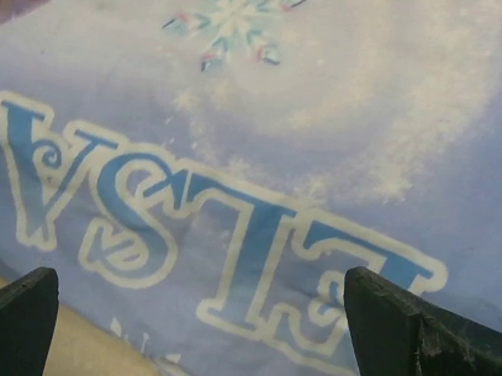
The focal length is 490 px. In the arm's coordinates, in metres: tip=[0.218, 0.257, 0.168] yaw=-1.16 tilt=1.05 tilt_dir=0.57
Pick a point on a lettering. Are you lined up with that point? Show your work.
Lettering: pixel (258, 248)
Going straight down, the gripper lands at: (250, 284)
Offset right in the picture ≈ 0.005 m
Offset up in the picture ≈ 0.016 m
Picture right, in the arm's axes = (cos(yaw), sin(yaw)) = (cos(-1.16), sin(-1.16)) = (0.399, -0.917)
Picture up, in the arm's axes = (-sin(yaw), cos(yaw)) = (0.917, 0.399)
Move = offset right × picture right + offset up × picture up = 0.005 × (0.399, -0.917) + 0.016 × (0.917, 0.399) = (0.017, 0.002) m
New position = tip + move = (0.218, 0.257) + (0.017, 0.002) = (0.235, 0.259) m
Length of the move = √(0.017² + 0.002²) = 0.017 m
Lined up (within 0.02 m)? 0.017 < 0.02, so yes
